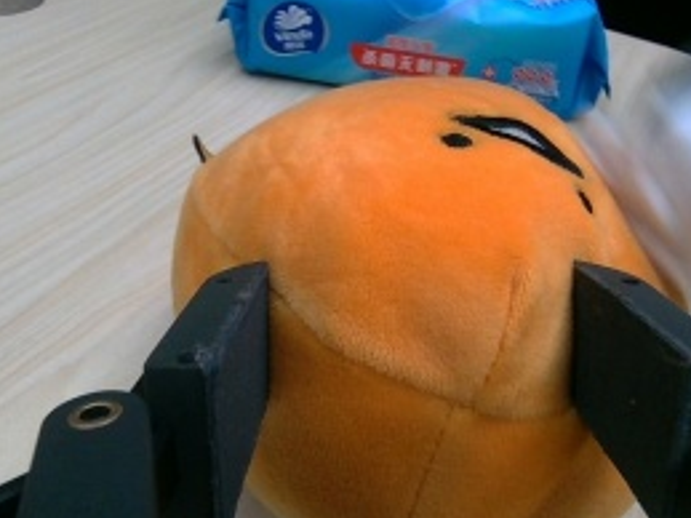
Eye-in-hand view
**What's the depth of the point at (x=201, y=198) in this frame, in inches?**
5 inches.

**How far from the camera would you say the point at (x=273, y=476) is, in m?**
0.10 meters.

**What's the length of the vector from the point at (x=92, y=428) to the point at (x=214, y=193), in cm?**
6 centimeters.

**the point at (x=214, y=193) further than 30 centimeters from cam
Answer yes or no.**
No.

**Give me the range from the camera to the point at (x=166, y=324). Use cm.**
20 centimeters.

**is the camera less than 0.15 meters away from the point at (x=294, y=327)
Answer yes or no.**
Yes.

